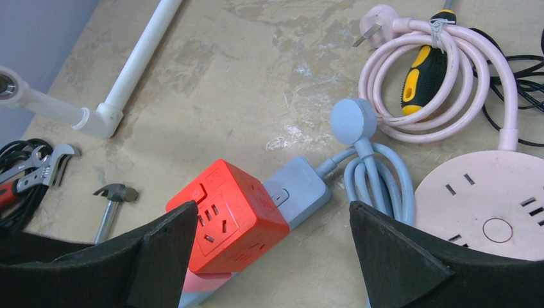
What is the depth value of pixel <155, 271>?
9.5 centimetres.

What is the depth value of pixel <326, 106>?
27.7 centimetres.

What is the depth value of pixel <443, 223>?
17.9 centimetres.

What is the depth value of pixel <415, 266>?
7.9 centimetres.

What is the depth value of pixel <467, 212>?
17.5 centimetres.

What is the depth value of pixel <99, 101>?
45.5 centimetres.

